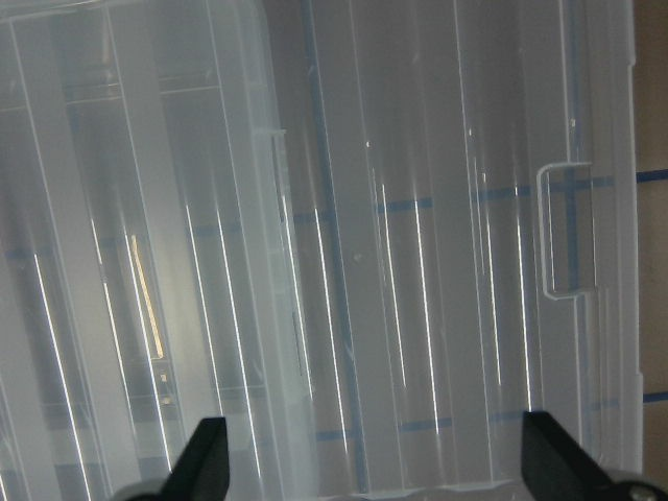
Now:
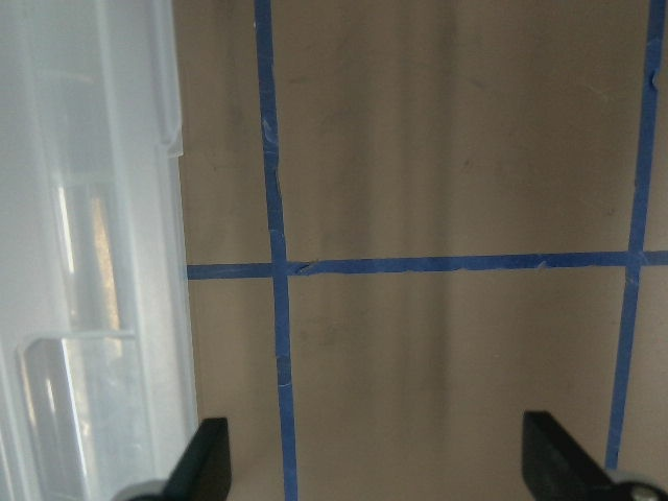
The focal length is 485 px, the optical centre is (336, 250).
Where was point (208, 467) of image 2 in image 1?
on the gripper
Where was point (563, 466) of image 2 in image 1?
on the gripper
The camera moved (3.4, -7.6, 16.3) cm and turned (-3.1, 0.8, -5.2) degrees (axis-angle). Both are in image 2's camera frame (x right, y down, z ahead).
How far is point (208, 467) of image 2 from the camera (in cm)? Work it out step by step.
Same point in image 1: it moves with the camera, so can't triangulate
Depth ≈ 12.2 cm
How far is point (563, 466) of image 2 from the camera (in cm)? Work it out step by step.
Same point in image 1: it moves with the camera, so can't triangulate
Depth ≈ 11.8 cm
